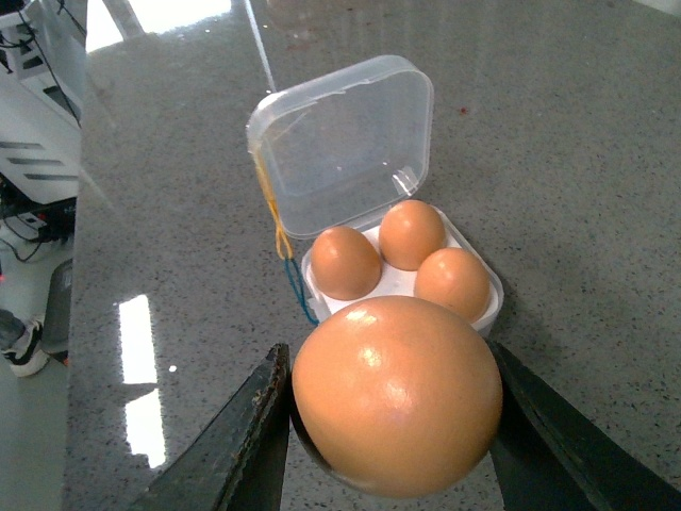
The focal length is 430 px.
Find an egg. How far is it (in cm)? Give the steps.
Position in the image: (395, 394)
Edge pixels: (336, 313), (463, 476)
Span in the image = √((463 - 336)² + (476 - 313)²) = 207 px
Real span ≈ 3.8 cm
Distance from the camera = focal length × real span / span in the image = 430 × 3.8 / 207 = 7.9 cm
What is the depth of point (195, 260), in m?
0.34
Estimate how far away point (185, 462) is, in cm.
6.4
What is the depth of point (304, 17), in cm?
62.2
